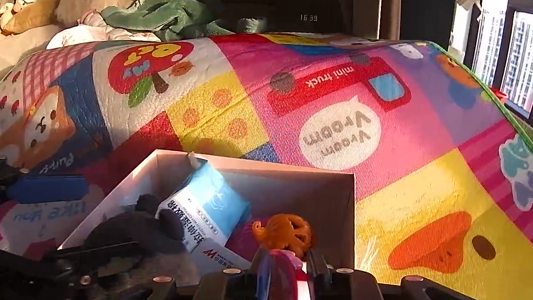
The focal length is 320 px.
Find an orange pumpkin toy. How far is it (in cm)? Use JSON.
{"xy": [285, 231], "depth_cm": 23.6}
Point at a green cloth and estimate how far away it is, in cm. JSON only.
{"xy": [174, 6], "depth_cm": 75.1}
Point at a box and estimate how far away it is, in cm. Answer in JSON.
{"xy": [318, 194], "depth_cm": 28.1}
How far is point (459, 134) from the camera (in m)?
0.34
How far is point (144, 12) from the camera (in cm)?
74.9
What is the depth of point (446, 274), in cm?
26.5
